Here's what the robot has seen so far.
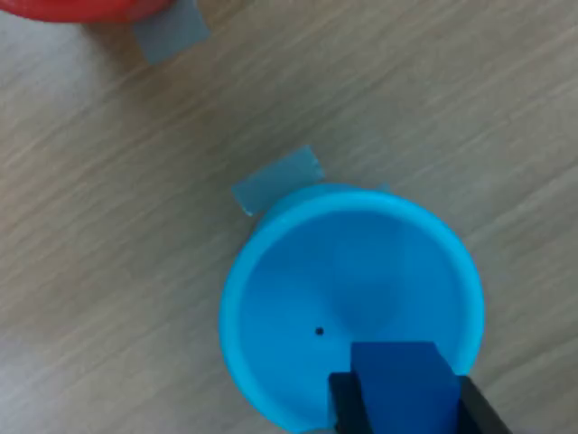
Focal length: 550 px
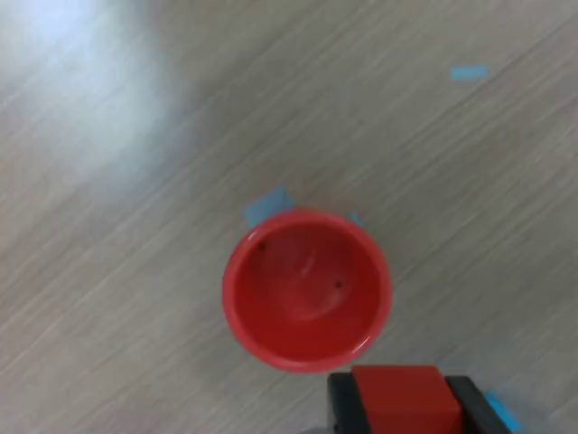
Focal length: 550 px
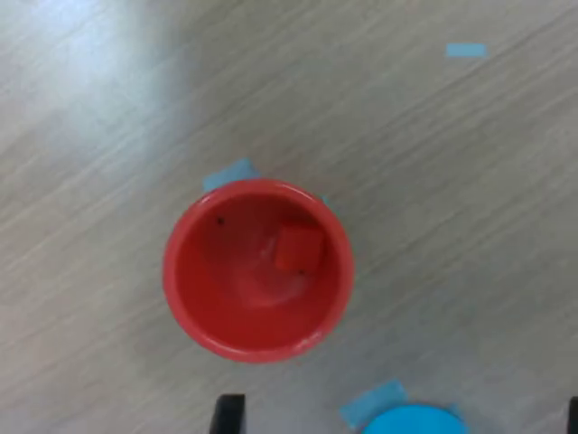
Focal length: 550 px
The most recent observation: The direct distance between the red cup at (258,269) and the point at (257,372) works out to 2.8 in.
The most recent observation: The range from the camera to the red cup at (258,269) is 13.6 in.
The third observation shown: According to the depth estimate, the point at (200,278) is 12.5 in from the camera.
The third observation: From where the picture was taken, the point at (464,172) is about 13.6 in away.
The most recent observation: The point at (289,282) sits 13.6 in from the camera.
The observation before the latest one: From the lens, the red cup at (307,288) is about 14.9 in away.
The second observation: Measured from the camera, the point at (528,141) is 14.7 in away.
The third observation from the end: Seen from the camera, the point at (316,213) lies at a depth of 7.8 in.
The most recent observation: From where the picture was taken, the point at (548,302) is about 14.3 in away.
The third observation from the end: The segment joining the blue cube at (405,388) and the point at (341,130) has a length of 5.9 in.
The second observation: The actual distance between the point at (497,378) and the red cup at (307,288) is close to 6.1 in.
